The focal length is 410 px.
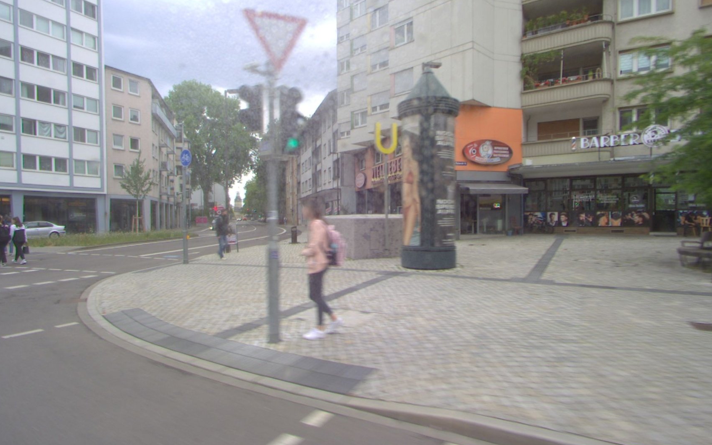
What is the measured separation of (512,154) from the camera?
74.8 feet

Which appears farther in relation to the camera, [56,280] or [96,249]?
[96,249]

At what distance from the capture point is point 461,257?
13.6 m

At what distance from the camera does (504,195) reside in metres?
23.0

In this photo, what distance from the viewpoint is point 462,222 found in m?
24.5

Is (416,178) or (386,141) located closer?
(416,178)

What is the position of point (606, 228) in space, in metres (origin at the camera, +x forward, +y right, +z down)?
(21.74, 13.06, 0.31)

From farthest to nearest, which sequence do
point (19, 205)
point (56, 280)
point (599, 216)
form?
point (19, 205) → point (599, 216) → point (56, 280)

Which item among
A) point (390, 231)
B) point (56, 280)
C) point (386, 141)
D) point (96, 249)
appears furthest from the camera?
point (386, 141)

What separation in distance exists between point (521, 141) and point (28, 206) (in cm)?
4086

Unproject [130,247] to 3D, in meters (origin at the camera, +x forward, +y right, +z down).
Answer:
(21.53, -11.88, 1.26)

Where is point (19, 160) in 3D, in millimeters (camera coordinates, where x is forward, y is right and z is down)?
(33009, -27245, -4803)

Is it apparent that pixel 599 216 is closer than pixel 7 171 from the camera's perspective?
Yes

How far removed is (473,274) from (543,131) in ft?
58.6

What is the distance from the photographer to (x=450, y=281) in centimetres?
948

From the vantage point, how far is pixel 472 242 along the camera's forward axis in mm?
20141

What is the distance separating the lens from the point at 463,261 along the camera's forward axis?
41.5 ft

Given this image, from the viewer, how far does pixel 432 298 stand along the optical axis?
25.1 feet

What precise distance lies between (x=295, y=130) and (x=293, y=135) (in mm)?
69

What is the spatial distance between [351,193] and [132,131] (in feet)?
77.0

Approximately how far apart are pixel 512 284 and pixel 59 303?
9.30 meters

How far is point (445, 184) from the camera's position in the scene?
10923mm

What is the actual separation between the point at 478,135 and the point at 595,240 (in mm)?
7547
